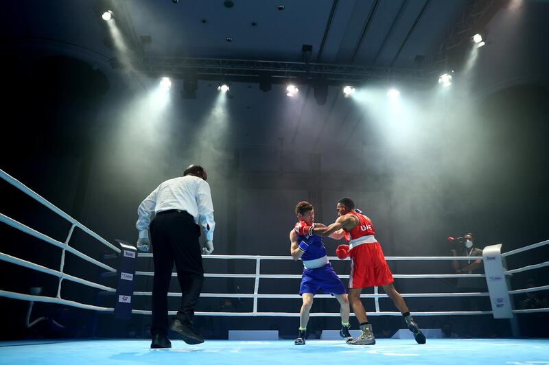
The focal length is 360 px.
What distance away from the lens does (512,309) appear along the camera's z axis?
3.83 meters

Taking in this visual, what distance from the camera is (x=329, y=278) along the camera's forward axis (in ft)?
10.5

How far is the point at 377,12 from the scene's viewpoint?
225 inches

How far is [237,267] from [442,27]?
7219mm

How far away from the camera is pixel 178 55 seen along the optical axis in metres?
6.55

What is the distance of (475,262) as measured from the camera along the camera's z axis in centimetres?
502

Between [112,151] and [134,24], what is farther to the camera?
[112,151]

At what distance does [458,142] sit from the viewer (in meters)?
8.72

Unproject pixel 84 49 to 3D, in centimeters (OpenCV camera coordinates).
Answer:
(-353, -246, 660)

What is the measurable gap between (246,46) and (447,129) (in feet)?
17.2

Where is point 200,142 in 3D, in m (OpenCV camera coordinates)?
(-2.00, -1.09, 9.66)

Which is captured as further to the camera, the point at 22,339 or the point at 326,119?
the point at 326,119

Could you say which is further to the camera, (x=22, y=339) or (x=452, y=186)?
(x=452, y=186)

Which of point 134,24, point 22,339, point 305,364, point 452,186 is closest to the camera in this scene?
point 305,364

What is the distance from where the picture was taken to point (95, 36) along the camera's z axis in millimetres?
6242

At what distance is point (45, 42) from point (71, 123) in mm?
2243

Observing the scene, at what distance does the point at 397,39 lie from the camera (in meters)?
6.25

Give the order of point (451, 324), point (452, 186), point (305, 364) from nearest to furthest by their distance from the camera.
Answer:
point (305, 364), point (451, 324), point (452, 186)

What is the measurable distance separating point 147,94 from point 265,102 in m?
2.60

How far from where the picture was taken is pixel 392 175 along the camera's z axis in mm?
10461

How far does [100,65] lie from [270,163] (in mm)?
5109

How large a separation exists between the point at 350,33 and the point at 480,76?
3.02 meters

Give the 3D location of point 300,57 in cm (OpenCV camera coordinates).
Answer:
(48, -235, 669)
